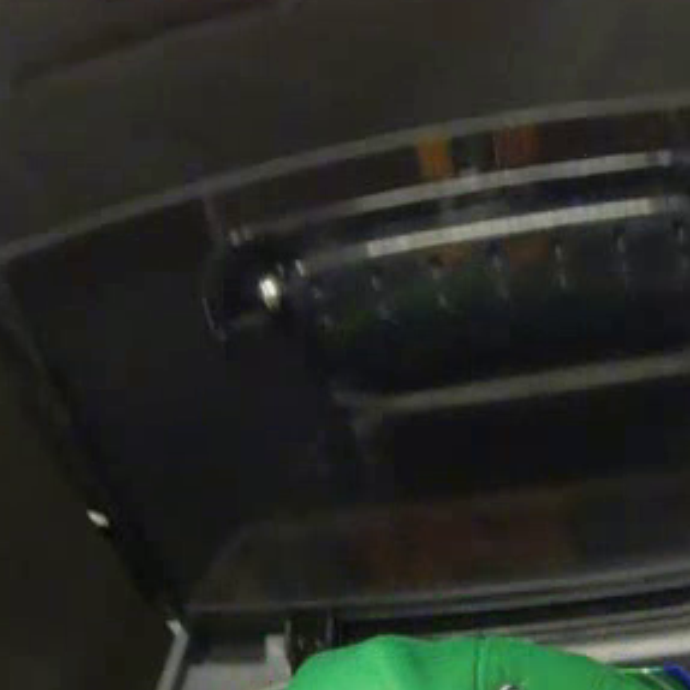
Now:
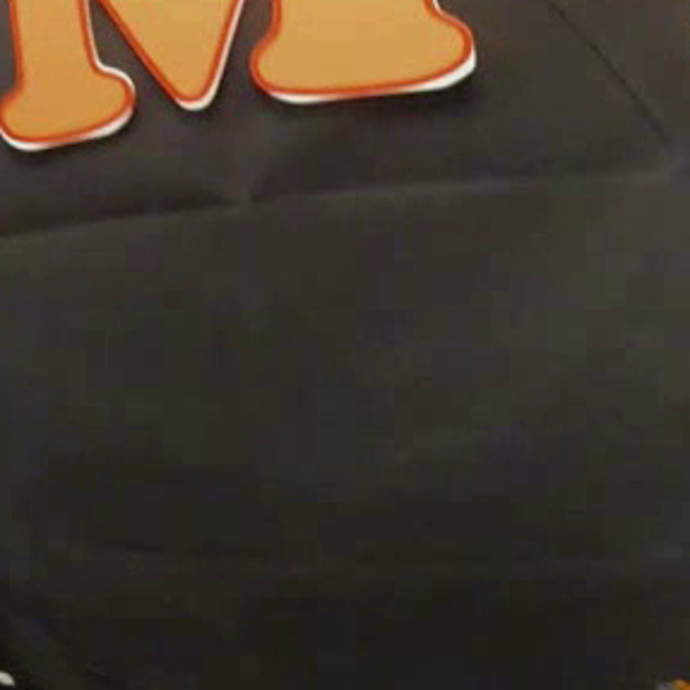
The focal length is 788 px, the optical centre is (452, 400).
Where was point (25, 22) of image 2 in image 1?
out of view
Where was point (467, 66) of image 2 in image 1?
out of view
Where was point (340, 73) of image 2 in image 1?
out of view
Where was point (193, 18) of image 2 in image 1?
out of view
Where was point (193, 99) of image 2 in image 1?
out of view
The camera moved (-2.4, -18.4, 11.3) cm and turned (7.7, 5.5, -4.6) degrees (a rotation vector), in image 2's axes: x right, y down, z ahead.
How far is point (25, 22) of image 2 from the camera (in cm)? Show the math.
In image 1: out of view, so can't triangulate
Depth by eye ≈ 49.6 cm
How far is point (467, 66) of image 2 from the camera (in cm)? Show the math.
In image 1: out of view, so can't triangulate
Depth by eye ≈ 51.2 cm
